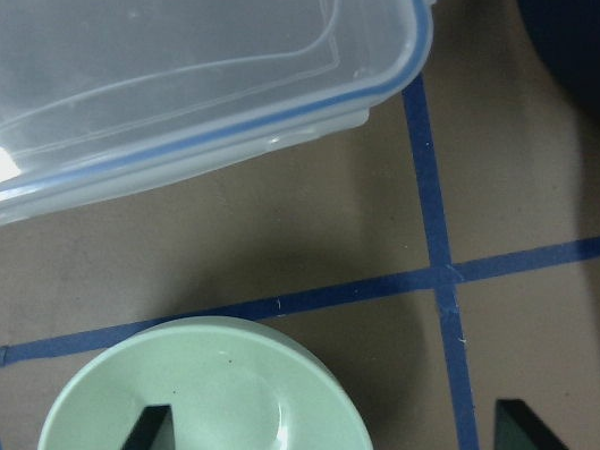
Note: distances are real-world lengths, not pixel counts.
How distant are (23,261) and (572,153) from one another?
10.29 inches

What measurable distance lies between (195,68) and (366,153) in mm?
86

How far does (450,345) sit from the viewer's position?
0.839 ft

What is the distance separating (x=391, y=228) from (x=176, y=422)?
0.143 metres

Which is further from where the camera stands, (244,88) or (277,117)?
(244,88)

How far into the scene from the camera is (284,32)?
22.8 cm

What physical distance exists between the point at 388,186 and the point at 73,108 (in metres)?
0.148

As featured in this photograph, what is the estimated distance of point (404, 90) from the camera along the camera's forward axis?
0.234m

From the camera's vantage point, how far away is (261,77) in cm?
23.2

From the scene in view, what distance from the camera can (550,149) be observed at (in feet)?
0.780

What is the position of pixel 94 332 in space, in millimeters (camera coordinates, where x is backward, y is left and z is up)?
(-257, 101, -53)

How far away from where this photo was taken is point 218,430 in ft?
0.860

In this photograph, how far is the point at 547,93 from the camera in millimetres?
233

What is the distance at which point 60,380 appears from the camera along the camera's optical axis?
26.3cm

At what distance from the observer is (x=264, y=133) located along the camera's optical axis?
0.537 feet

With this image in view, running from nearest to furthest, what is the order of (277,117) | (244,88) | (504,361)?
1. (277,117)
2. (244,88)
3. (504,361)

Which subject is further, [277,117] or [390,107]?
[390,107]

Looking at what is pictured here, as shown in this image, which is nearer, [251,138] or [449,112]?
[251,138]

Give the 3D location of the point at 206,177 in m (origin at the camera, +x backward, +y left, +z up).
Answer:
(-0.242, 0.043, 0.022)

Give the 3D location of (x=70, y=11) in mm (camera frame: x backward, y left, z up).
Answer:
(-228, 101, 94)

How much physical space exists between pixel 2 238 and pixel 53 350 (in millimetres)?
60

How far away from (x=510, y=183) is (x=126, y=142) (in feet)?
0.579

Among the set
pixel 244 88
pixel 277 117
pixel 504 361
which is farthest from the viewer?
pixel 504 361
